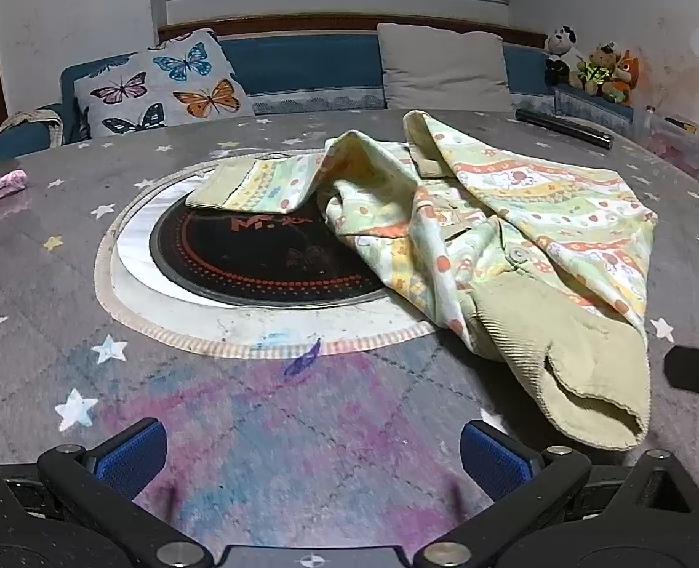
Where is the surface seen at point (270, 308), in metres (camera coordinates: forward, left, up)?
(0.254, 0.044, -0.014)

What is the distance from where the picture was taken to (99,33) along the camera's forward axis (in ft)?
5.116

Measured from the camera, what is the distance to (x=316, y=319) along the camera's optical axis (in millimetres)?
247

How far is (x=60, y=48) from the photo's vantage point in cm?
153.0

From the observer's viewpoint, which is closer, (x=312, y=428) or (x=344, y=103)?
(x=312, y=428)

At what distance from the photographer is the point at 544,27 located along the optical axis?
215.4 centimetres

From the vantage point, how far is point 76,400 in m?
0.186

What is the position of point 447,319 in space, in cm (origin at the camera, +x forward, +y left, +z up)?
(22.1, -4.8, -1.7)

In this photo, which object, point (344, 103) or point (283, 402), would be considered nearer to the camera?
point (283, 402)

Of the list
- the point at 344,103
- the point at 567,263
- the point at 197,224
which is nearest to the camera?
the point at 567,263

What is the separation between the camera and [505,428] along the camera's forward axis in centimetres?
18.6

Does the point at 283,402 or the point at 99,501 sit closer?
the point at 99,501

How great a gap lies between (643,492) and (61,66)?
7.401ft

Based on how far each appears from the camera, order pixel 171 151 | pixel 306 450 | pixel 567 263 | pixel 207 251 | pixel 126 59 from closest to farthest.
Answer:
pixel 306 450
pixel 567 263
pixel 207 251
pixel 171 151
pixel 126 59

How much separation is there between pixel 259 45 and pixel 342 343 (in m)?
1.809

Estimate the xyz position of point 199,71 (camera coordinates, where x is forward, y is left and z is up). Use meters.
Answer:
(1.513, 0.547, 0.805)

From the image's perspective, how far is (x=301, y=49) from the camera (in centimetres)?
172.7

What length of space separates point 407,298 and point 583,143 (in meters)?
0.513

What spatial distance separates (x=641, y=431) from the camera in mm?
157

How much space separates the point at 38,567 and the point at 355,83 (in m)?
2.023

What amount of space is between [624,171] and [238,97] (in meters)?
1.440

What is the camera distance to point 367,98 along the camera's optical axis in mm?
1870

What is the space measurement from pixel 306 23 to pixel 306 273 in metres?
2.094
